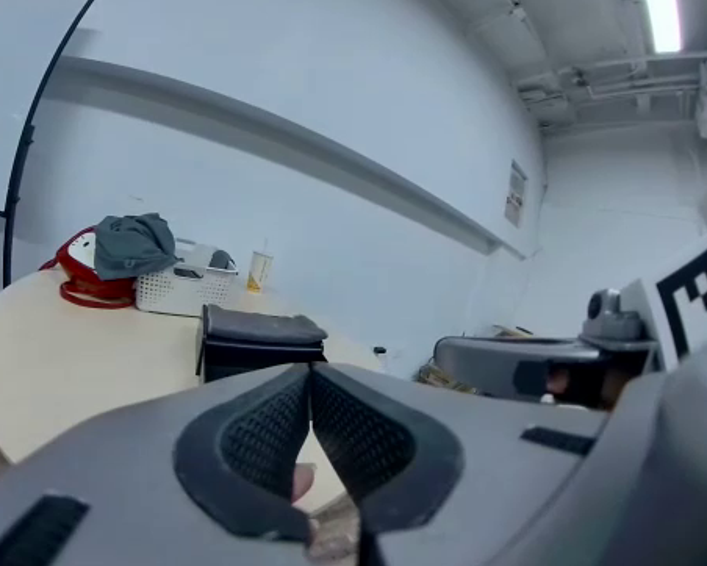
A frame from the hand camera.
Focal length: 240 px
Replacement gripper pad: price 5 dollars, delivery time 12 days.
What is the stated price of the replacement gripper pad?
5 dollars.
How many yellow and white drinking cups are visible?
One cup.
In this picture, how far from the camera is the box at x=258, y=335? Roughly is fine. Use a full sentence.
The camera sees the box at x=258, y=335 at a depth of 16 inches.
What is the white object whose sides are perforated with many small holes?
It is a plastic basket.
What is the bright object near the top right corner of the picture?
It is a ceiling light.
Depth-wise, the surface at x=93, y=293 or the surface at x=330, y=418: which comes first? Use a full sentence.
Of the surface at x=93, y=293 and the surface at x=330, y=418, the shallower in depth is the surface at x=330, y=418.
